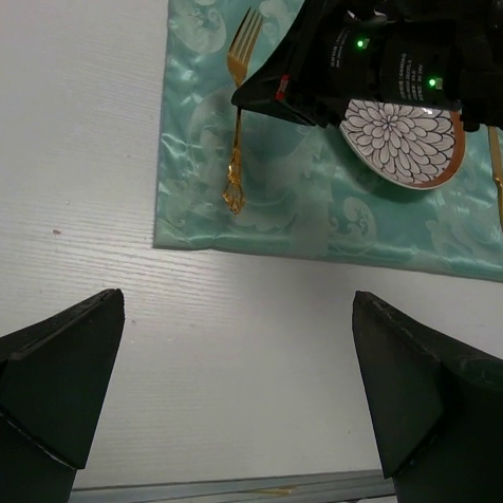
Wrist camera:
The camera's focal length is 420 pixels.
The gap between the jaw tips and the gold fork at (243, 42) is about 35 cm.
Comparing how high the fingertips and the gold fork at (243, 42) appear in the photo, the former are lower.
